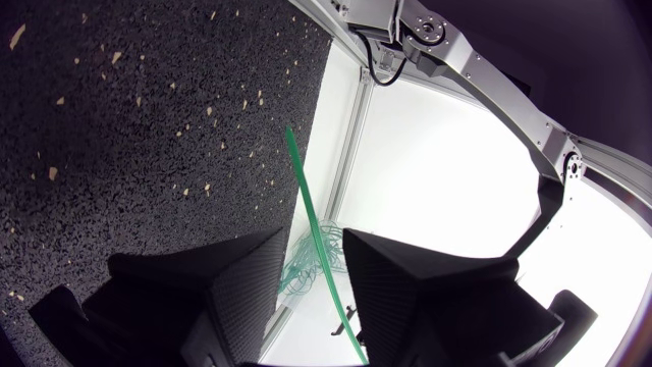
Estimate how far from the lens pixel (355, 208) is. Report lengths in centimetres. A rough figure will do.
78
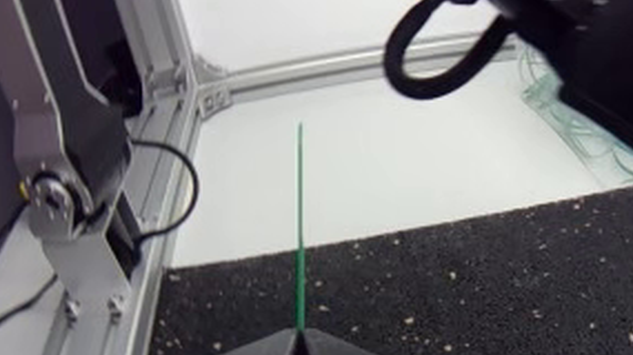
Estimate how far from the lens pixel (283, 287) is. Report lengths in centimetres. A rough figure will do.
38
